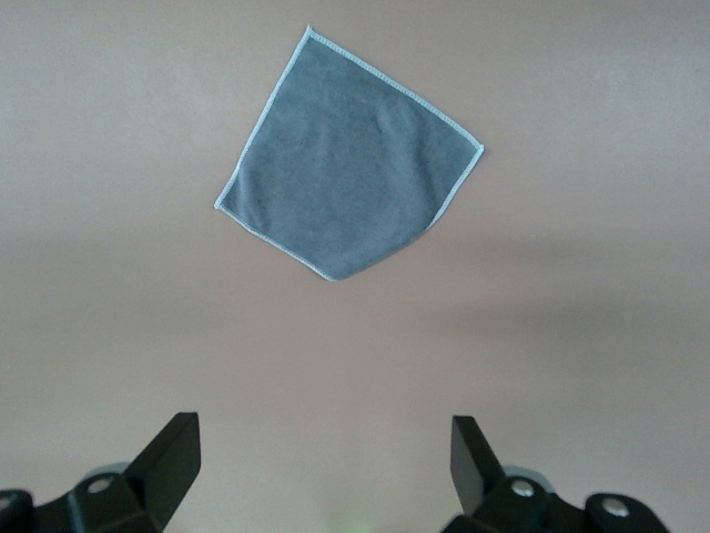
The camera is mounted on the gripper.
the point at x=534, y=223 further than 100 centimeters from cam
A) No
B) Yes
A)
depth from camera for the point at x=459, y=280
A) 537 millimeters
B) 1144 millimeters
A)
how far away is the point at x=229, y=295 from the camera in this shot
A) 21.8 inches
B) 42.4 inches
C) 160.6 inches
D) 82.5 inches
A)
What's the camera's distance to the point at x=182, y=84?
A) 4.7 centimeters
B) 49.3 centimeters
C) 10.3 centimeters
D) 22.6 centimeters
B)
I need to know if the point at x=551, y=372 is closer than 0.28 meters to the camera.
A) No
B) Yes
A)
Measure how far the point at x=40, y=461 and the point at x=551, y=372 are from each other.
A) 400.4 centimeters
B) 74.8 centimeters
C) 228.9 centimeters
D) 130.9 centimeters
B)
